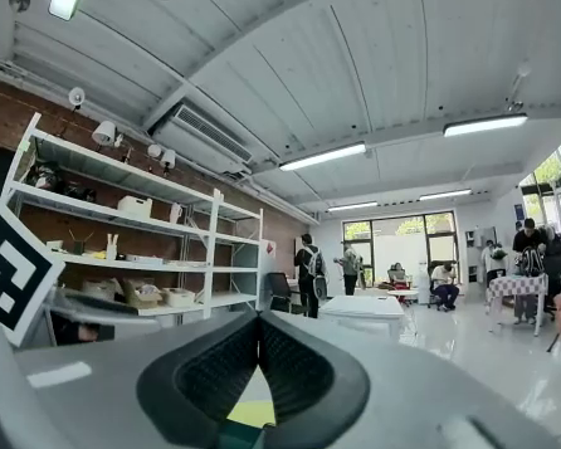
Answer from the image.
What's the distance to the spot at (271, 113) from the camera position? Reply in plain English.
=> The scene depth at the spot at (271, 113) is 2.0 meters.
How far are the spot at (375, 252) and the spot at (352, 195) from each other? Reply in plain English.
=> The straight-line distance between the spot at (375, 252) and the spot at (352, 195) is 1.9 meters.
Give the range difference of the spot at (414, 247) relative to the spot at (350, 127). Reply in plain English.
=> The range offset of the spot at (414, 247) beyond the spot at (350, 127) is 2.3 meters.
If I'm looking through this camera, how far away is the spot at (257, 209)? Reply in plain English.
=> Along the camera's viewing axis, the spot at (257, 209) is 3.8 meters out.
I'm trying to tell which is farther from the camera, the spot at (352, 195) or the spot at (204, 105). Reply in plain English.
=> Checking the spot at (352, 195) against the spot at (204, 105), the farther from the camera turns out to be the spot at (352, 195).
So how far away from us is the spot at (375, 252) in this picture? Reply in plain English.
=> In camera coordinates, the spot at (375, 252) has a depth of 4.9 meters.
